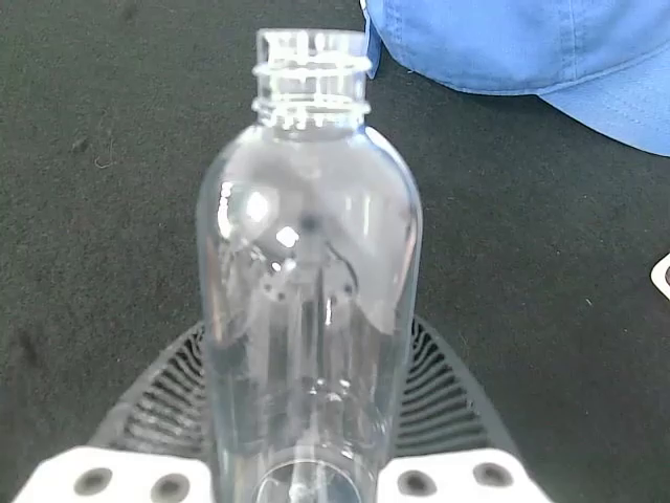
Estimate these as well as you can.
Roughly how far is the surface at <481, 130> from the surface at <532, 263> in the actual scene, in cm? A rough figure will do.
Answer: approximately 8 centimeters
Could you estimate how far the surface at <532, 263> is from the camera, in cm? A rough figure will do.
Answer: approximately 23 centimeters
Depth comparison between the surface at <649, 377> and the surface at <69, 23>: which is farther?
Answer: the surface at <69, 23>
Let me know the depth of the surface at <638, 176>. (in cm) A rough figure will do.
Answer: approximately 24 centimeters
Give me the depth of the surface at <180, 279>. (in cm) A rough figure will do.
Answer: approximately 25 centimeters
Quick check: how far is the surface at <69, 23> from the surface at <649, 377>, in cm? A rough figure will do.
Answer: approximately 40 centimeters
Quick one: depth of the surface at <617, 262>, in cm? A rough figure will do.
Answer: approximately 23 centimeters
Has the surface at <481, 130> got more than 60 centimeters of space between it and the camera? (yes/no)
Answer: no
